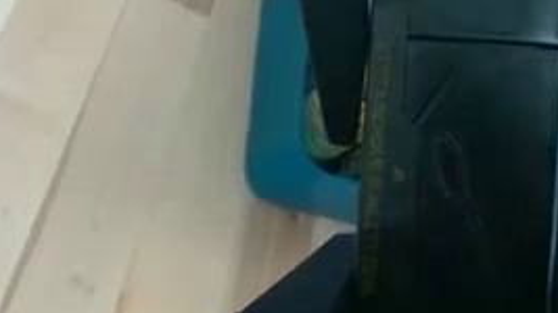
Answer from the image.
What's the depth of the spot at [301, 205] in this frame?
14.2 inches
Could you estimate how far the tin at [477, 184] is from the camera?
3.2 inches
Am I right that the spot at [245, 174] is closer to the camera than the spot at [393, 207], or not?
no
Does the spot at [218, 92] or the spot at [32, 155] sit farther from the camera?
the spot at [218, 92]
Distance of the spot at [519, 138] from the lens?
3.2 inches
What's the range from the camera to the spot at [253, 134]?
14.4 inches
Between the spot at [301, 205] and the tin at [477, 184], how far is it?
11.0 inches
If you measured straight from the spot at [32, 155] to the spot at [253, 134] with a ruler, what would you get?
4.2 inches
